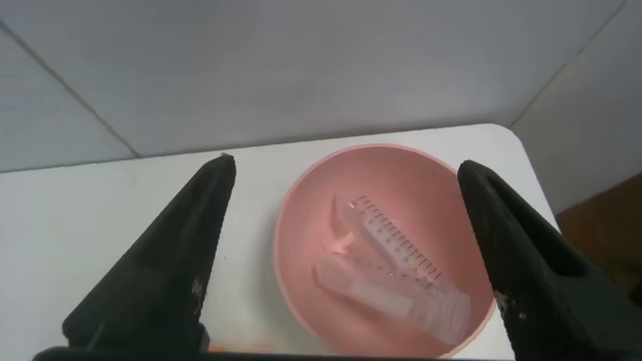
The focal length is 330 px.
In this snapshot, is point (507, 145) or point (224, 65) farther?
point (507, 145)

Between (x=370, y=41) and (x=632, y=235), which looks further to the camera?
(x=632, y=235)

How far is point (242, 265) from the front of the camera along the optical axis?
0.279 m

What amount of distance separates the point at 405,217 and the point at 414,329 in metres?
0.089

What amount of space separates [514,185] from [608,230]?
1019 millimetres

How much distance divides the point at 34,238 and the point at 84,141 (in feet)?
0.319

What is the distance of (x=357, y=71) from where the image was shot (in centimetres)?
25.5

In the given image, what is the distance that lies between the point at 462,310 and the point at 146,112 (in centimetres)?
28.0

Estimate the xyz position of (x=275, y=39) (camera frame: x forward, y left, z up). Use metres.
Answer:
(0.217, 0.029, 0.097)

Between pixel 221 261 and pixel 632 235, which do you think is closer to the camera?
pixel 221 261

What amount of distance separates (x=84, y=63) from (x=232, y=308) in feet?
0.678

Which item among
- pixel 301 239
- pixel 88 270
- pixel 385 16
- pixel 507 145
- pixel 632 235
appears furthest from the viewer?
pixel 632 235

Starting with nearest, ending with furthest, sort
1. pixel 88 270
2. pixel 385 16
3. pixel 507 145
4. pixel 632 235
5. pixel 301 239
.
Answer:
1. pixel 385 16
2. pixel 301 239
3. pixel 88 270
4. pixel 507 145
5. pixel 632 235

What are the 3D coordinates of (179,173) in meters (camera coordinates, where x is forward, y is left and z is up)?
(0.315, 0.135, 0.010)

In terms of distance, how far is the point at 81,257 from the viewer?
0.281 metres

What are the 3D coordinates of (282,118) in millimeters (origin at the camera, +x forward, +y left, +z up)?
(297, 33, 59)

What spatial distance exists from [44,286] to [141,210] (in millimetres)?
96

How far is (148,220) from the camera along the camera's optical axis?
11.65 inches

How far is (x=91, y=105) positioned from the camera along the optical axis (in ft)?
0.824

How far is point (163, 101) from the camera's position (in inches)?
10.08

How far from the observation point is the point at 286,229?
0.227m

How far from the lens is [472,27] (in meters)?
0.229

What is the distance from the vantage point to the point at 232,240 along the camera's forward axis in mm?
288
